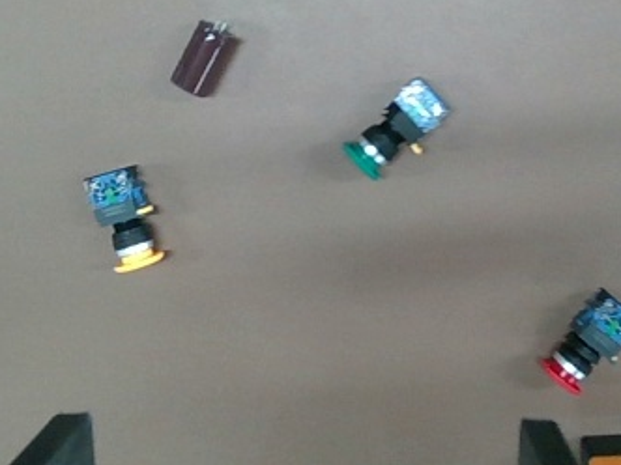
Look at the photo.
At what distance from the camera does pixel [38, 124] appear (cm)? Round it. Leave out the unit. 58
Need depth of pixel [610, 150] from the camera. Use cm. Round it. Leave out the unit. 53
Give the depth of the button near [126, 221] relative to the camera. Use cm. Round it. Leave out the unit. 57
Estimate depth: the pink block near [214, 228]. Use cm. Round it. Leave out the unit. not found
